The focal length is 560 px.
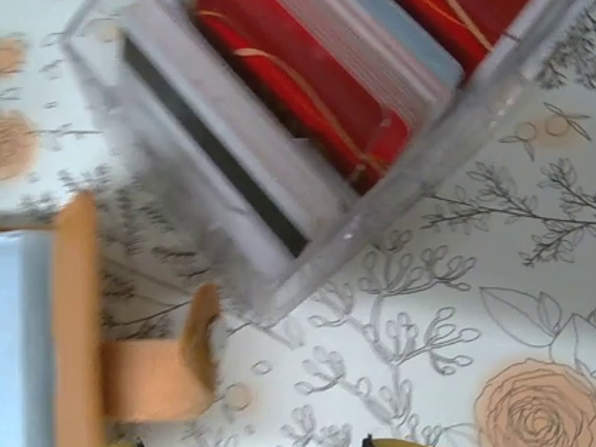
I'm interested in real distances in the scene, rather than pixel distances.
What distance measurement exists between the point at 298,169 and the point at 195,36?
1.88 inches

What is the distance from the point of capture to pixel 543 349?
177mm

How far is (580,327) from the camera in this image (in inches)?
6.91

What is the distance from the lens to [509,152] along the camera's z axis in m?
0.19

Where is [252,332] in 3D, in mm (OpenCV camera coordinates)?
(-16, 38, 193)

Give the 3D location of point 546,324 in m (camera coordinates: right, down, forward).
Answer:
(0.076, 0.032, 0.177)

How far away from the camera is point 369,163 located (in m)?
0.14

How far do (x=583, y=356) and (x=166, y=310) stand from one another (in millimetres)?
137

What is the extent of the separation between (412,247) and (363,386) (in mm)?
48

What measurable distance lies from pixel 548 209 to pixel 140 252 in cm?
13.9

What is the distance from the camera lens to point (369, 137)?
13.6cm

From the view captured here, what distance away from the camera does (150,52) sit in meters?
0.16

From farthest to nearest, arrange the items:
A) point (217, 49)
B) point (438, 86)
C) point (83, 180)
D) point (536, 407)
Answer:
point (83, 180)
point (536, 407)
point (217, 49)
point (438, 86)

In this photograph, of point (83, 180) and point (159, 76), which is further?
point (83, 180)

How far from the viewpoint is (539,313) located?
178mm

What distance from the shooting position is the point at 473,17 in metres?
0.13

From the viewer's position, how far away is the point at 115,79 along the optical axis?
21.5cm

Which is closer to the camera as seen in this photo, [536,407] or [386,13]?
[386,13]

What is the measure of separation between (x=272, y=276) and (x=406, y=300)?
0.05 meters

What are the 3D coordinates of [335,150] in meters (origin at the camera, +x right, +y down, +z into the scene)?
(0.009, -0.018, 0.144)

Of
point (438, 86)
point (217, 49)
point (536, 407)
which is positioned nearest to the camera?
point (438, 86)

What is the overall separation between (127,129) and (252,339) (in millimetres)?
92

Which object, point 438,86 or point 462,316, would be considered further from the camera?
point 462,316
